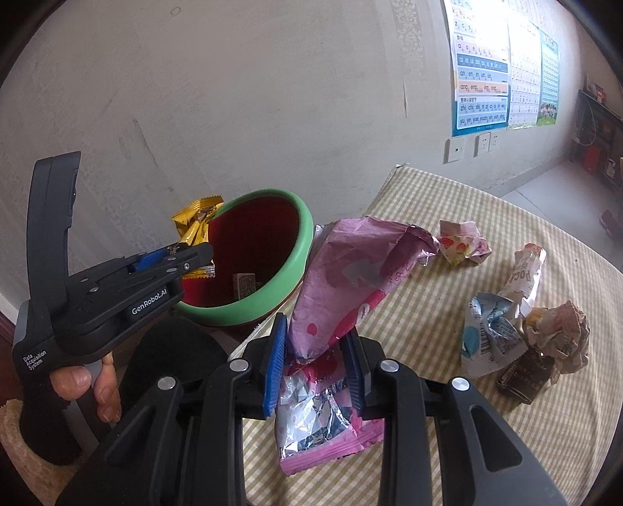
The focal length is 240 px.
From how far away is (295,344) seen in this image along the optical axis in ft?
0.34

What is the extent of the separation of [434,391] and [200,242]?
7.75 inches

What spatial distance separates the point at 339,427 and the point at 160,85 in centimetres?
53.9

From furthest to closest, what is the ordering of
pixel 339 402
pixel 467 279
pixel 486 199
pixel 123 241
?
1. pixel 123 241
2. pixel 486 199
3. pixel 467 279
4. pixel 339 402

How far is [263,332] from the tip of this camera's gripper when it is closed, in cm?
14.9

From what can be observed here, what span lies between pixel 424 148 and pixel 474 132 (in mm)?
259

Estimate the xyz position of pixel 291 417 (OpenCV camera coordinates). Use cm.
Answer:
(-0.9, 7.1, 9.4)

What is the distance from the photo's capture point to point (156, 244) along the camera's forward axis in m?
0.52

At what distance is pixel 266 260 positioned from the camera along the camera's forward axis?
502 millimetres

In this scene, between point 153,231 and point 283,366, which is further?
point 153,231

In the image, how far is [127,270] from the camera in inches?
6.19

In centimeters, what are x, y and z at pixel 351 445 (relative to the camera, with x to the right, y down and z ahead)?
(1.9, 9.0, 9.1)

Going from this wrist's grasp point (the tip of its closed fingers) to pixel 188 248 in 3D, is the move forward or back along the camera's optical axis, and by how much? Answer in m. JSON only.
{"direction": "forward", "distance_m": 0.041}

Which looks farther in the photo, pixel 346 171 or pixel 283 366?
pixel 346 171

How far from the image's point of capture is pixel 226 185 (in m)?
0.49

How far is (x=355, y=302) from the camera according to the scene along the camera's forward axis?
10.6 cm

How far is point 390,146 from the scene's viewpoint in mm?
558

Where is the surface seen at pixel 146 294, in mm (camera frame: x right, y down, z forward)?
(-88, 17, 105)

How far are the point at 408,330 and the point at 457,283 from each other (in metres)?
0.09

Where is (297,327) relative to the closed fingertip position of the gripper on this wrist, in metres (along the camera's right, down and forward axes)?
(-0.008, -0.007, -0.021)

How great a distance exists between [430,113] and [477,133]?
0.28 meters

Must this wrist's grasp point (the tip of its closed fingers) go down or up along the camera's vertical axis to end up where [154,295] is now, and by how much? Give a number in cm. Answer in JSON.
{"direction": "up", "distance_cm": 1.9}

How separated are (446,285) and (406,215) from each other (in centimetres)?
13.2

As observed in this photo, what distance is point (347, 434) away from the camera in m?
0.09

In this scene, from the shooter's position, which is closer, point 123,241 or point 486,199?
point 486,199

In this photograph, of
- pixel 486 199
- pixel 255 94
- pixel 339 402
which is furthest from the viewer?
pixel 255 94

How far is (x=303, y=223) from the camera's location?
12.22 inches
